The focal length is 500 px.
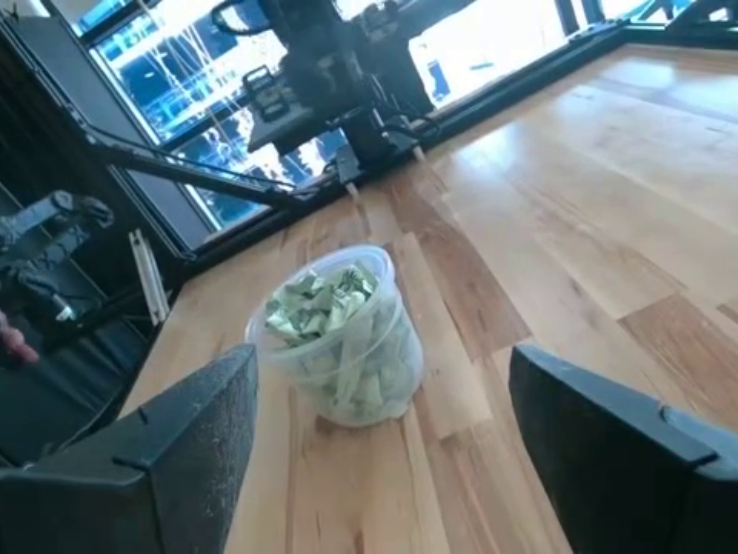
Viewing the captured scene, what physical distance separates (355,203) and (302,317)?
15.52 inches

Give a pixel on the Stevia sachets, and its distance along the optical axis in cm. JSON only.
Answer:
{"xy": [323, 300], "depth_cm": 31.6}

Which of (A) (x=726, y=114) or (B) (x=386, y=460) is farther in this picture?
(A) (x=726, y=114)

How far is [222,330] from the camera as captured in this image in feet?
1.834

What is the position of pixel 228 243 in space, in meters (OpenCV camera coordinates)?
(-0.217, -0.051, 0.761)

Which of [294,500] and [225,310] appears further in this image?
[225,310]

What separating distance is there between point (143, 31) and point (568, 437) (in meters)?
3.457

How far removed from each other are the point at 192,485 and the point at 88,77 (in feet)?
7.596

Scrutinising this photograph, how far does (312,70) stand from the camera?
547 mm

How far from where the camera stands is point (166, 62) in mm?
2966

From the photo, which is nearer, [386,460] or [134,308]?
[386,460]

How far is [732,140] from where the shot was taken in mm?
397

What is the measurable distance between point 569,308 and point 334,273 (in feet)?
0.509

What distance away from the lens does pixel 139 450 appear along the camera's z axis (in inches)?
2.43

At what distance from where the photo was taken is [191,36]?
2935mm

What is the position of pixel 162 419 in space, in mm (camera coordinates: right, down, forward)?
(-30, 20, 70)

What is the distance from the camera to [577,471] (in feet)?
0.274

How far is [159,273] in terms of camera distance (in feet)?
2.317
